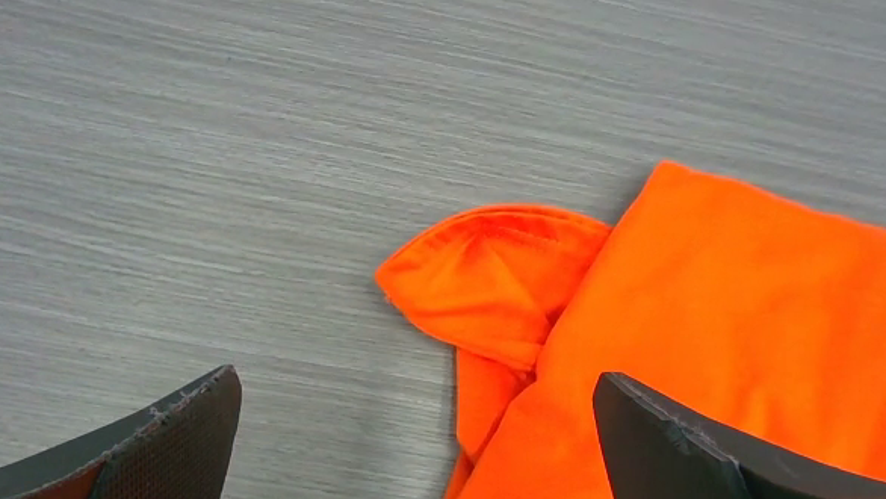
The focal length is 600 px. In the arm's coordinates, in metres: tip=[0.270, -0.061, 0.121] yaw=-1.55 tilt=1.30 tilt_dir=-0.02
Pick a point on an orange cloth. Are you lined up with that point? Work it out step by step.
Orange cloth: pixel (765, 310)
Spot straight below the gripper: (393, 462)
Error right in the image ≈ 0.160 m
Error up in the image ≈ 0.062 m
Image right, in the arm's axes = (cos(yaw), sin(yaw)) = (cos(-1.55), sin(-1.55)) = (0.021, -1.000)
Image up, in the arm's axes = (-sin(yaw), cos(yaw)) = (1.000, 0.021)
Move = error right * image right + error up * image up = 0.160 * (0.021, -1.000) + 0.062 * (1.000, 0.021) = (0.065, -0.159) m
Goal = tip + move = (0.270, -0.061) + (0.065, -0.159) = (0.335, -0.220) m
Length of the move = sqrt(0.065^2 + (-0.159)^2) = 0.172 m
Lined up (within 0.02 m)? 0.172 >= 0.02, so no
